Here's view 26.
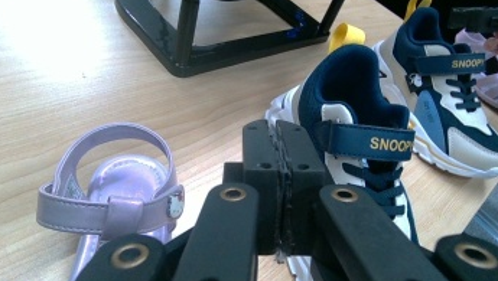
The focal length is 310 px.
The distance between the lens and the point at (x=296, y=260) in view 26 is 21.3 cm.
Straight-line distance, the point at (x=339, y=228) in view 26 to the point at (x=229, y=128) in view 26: 23.4 cm.
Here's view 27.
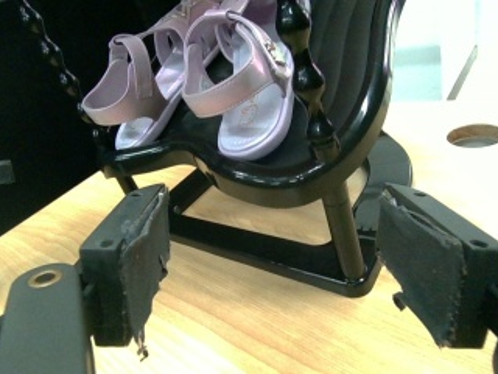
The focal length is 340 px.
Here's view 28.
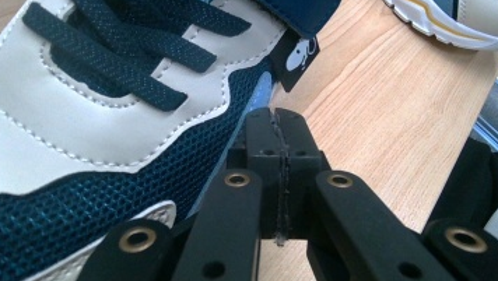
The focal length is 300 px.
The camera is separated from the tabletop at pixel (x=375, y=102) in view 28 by 18.8 cm.
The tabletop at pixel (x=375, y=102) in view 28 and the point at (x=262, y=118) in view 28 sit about 11.3 cm from each other.
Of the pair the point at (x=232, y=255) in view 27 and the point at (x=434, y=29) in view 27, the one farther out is the point at (x=434, y=29) in view 27.
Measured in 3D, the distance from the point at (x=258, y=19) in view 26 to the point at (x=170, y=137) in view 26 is 26.8 cm.
